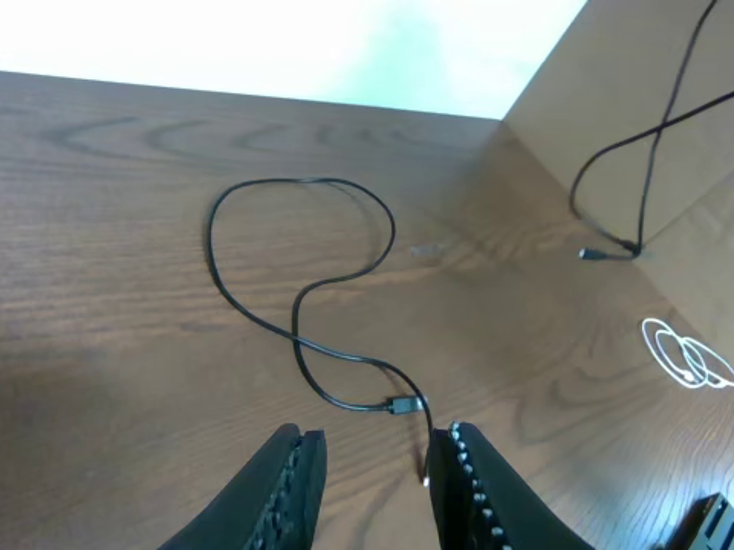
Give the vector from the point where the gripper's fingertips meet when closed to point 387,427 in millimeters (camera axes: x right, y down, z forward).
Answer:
(18, 104, 354)

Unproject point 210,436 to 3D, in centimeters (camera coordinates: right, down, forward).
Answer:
(-11.7, 12.0, 37.2)

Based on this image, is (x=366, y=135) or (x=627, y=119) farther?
(x=627, y=119)

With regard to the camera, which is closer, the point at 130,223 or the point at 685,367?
the point at 130,223

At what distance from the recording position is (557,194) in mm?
979

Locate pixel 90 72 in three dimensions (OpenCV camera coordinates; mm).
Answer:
(-308, -226, 558)

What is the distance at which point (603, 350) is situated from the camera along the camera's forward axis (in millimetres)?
697

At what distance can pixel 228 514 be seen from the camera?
0.204ft

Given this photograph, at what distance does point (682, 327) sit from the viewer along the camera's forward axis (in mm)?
864

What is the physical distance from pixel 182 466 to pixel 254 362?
104mm

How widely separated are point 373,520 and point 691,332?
0.754 metres

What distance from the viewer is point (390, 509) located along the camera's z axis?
1.310 feet

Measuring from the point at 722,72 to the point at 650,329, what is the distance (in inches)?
17.27

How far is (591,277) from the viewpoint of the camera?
82.6cm

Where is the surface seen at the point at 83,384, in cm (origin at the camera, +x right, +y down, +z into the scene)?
(-20.1, 7.8, 35.5)

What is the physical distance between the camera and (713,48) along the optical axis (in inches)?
31.47

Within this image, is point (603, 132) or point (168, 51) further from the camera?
point (603, 132)

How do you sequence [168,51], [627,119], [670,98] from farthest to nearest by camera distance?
[627,119] > [670,98] > [168,51]

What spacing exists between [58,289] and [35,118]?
0.685 ft

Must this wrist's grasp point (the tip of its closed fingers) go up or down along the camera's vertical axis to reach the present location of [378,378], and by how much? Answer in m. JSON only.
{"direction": "down", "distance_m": 0.066}

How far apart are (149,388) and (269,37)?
0.476m

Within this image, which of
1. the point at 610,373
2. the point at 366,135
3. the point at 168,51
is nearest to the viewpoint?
the point at 168,51

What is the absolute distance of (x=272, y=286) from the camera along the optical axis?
49.4 cm

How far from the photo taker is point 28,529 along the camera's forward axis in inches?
11.44

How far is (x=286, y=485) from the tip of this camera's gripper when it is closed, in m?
0.019

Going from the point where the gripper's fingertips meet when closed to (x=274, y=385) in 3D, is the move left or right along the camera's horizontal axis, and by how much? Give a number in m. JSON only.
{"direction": "left", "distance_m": 0.080}

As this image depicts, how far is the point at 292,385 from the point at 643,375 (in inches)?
21.17
